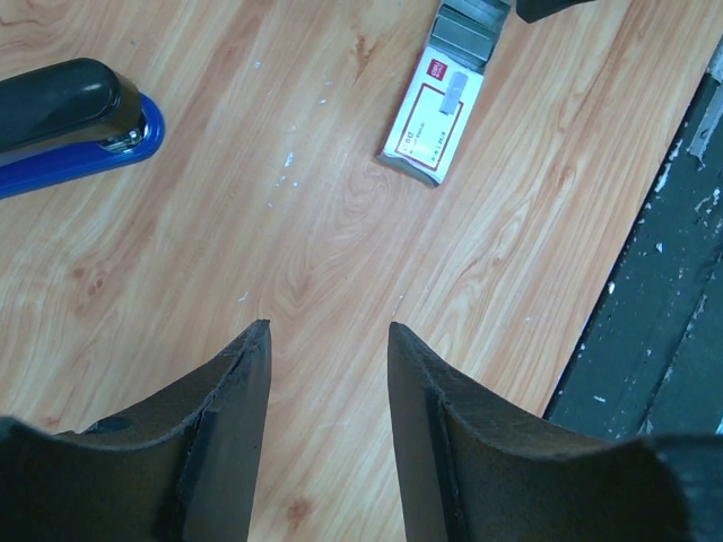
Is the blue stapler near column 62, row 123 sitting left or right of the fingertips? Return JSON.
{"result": "left"}
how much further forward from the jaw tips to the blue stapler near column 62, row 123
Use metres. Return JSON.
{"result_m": 0.088}
